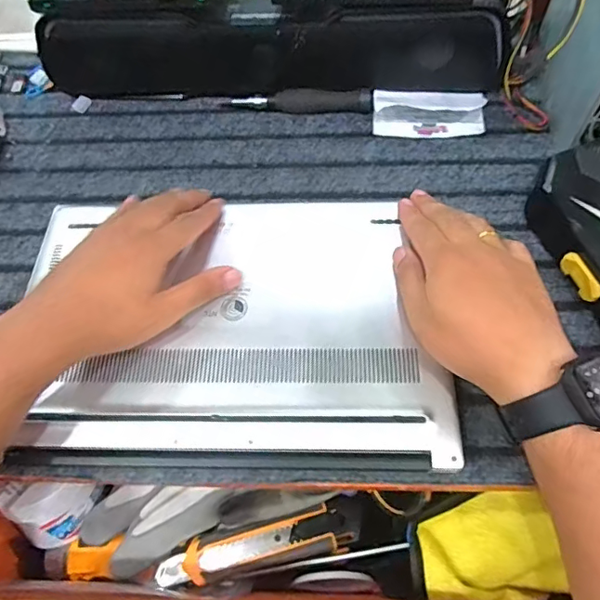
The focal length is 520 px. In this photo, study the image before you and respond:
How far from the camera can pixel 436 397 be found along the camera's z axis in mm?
343

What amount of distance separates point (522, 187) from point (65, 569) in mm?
497

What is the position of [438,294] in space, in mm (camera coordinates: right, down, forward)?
(89, -3, 328)

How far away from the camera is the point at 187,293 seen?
359 mm

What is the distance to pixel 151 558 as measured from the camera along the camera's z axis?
426mm

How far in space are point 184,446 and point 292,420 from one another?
0.240 feet

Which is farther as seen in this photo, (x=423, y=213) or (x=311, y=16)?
(x=311, y=16)

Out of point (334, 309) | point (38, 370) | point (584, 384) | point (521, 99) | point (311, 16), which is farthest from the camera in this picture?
point (521, 99)

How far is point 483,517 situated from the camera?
0.371 m

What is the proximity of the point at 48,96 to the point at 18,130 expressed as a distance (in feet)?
0.168

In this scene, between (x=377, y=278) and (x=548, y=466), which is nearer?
(x=548, y=466)

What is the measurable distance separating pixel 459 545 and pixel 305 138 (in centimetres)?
35.8

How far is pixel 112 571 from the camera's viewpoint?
0.418m

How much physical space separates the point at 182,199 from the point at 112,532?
0.288 meters

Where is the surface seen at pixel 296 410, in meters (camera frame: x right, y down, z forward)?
(-0.002, 0.074, 0.350)

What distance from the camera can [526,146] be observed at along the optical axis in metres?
0.454

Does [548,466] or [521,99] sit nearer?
[548,466]

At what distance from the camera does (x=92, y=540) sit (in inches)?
17.52

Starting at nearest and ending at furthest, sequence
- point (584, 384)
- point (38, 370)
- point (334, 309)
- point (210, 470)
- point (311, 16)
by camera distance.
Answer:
1. point (584, 384)
2. point (38, 370)
3. point (210, 470)
4. point (334, 309)
5. point (311, 16)

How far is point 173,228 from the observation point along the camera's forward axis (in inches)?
14.63

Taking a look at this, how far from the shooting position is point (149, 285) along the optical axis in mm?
341

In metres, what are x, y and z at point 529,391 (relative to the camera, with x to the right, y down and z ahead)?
(0.126, 0.050, 0.284)

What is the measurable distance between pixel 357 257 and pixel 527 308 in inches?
5.29
